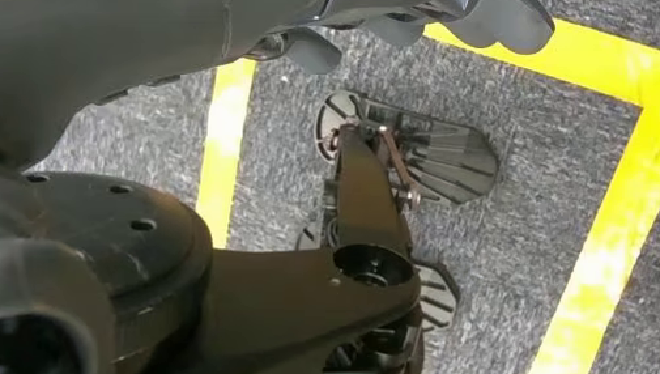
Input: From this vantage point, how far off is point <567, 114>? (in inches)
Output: 22.2 in from the camera.
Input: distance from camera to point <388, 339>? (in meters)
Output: Looks like 0.283 m.
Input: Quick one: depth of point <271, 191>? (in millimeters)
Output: Point <271, 191> sits about 789 mm away.
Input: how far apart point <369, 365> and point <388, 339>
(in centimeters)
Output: Somewhere around 1.6 cm.
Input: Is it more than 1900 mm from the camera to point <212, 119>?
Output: no
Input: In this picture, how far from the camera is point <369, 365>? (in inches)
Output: Estimated at 10.9 in.
